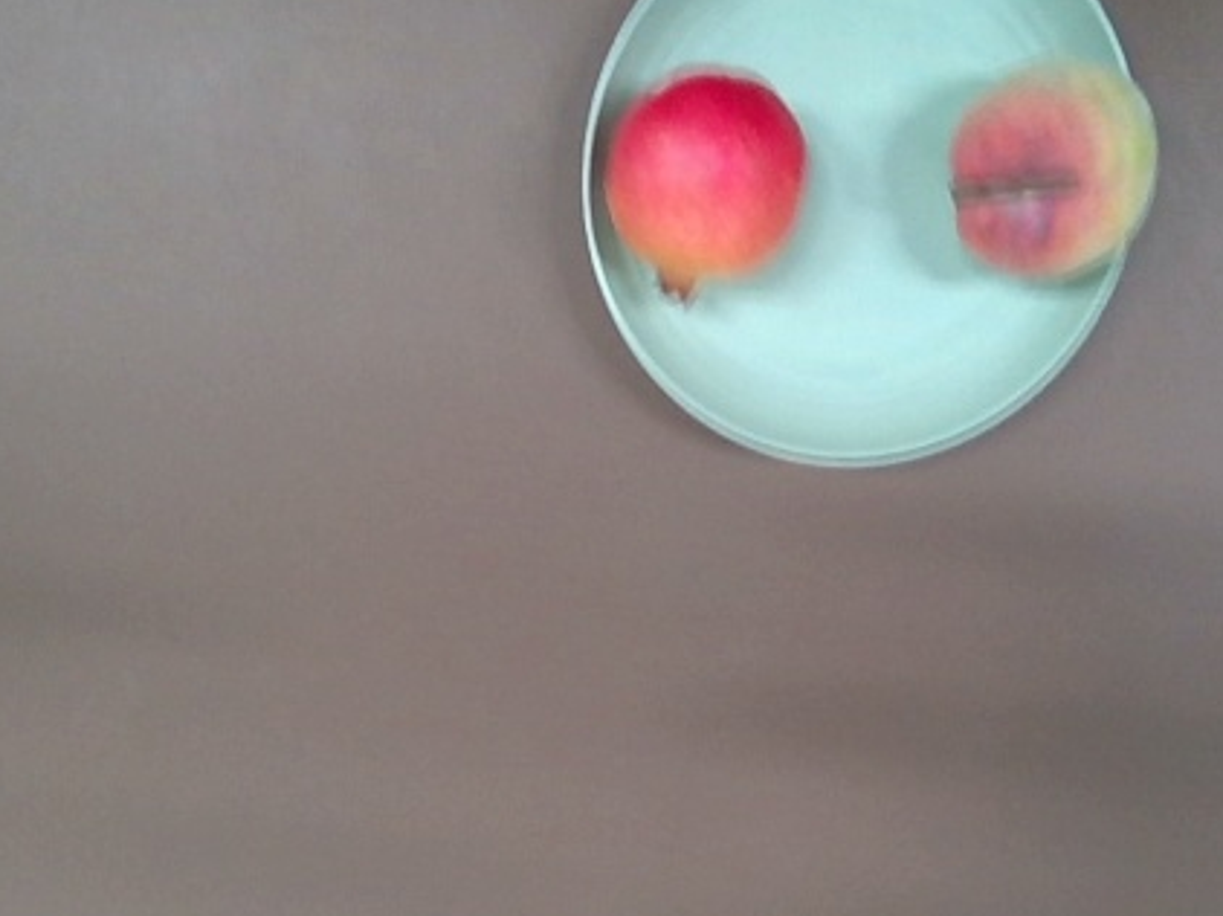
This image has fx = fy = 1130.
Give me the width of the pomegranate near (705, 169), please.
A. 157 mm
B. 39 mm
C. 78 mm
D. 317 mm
C. 78 mm

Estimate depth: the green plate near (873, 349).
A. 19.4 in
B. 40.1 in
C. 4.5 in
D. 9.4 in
A. 19.4 in

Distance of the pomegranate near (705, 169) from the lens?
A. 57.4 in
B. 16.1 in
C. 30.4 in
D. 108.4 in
B. 16.1 in

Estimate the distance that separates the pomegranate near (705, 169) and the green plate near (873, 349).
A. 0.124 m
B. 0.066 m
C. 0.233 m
A. 0.124 m

